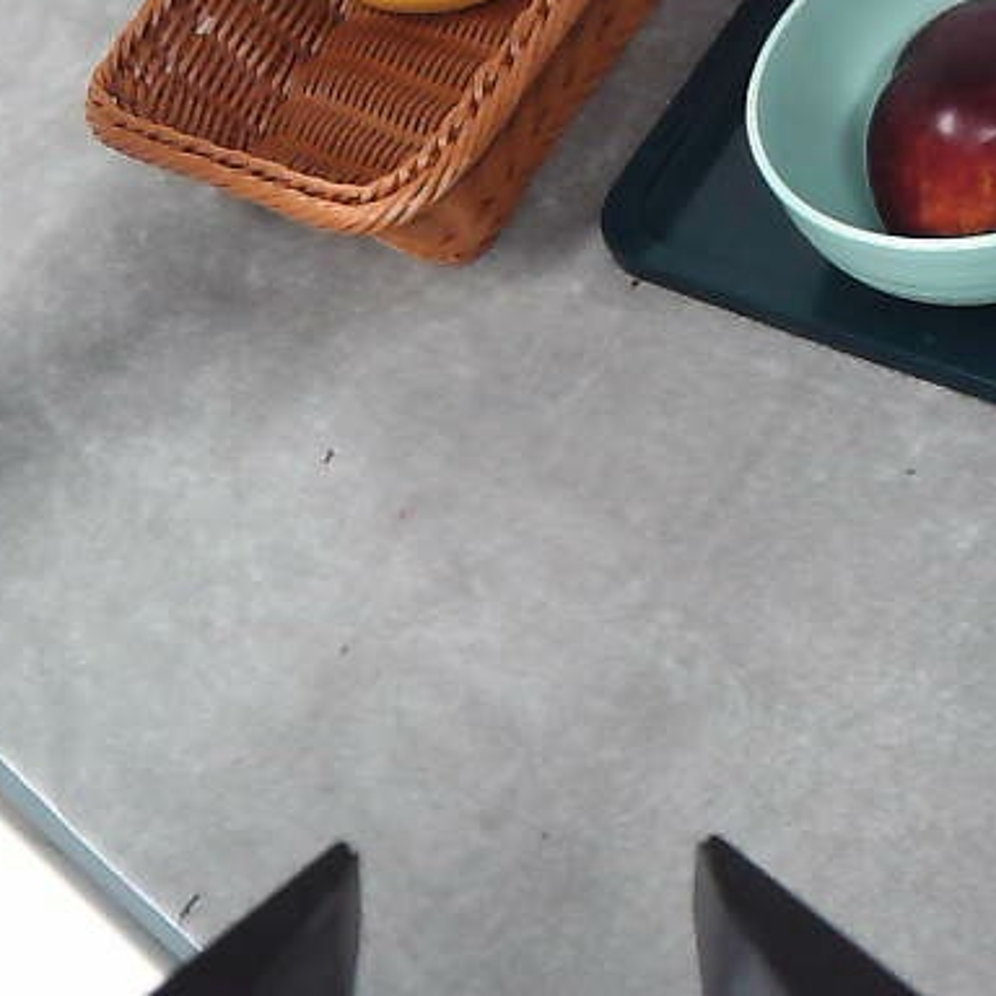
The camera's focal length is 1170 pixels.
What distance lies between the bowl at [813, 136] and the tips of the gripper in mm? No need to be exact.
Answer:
288 millimetres.
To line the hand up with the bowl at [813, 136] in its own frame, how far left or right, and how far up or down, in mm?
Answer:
Right by 85 millimetres, up by 74 millimetres.
